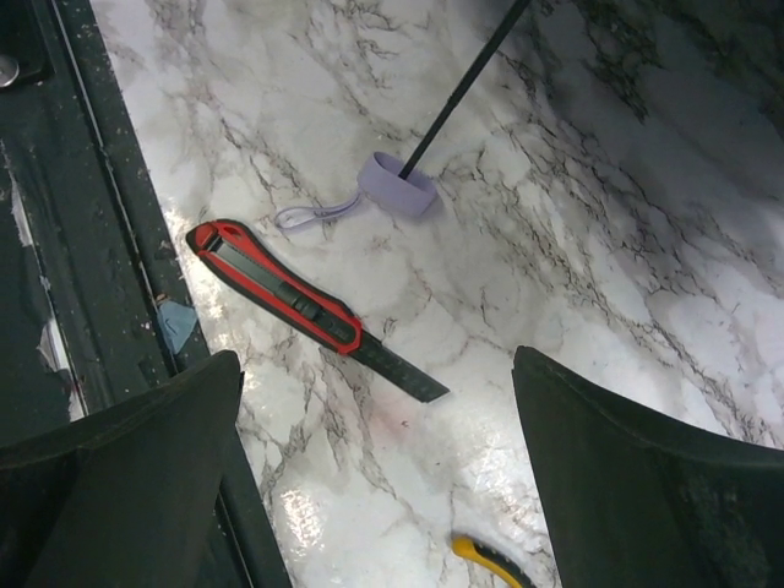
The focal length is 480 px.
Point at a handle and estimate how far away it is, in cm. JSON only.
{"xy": [224, 244], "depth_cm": 33.7}
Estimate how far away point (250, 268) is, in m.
0.34
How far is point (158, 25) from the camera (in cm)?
39.5
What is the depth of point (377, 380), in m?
0.34
